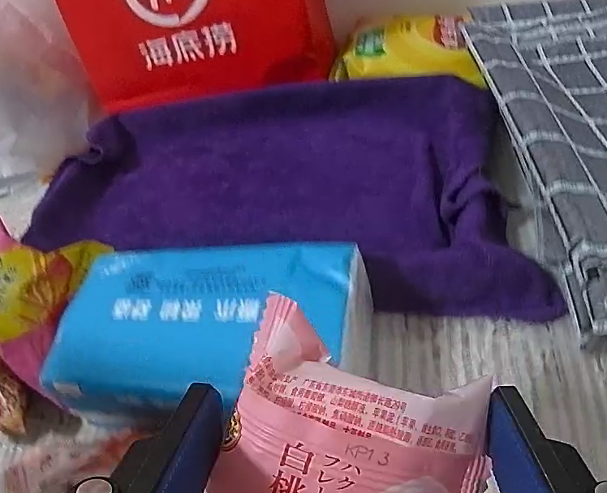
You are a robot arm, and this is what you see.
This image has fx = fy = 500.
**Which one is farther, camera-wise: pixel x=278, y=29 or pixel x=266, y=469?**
pixel x=278, y=29

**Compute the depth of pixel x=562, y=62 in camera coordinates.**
about 0.355 m

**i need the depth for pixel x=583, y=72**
about 0.345 m

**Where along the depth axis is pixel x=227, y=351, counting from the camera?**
about 0.203 m

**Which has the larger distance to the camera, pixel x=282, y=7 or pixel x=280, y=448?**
pixel x=282, y=7

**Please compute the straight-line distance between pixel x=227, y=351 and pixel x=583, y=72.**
about 0.348 m

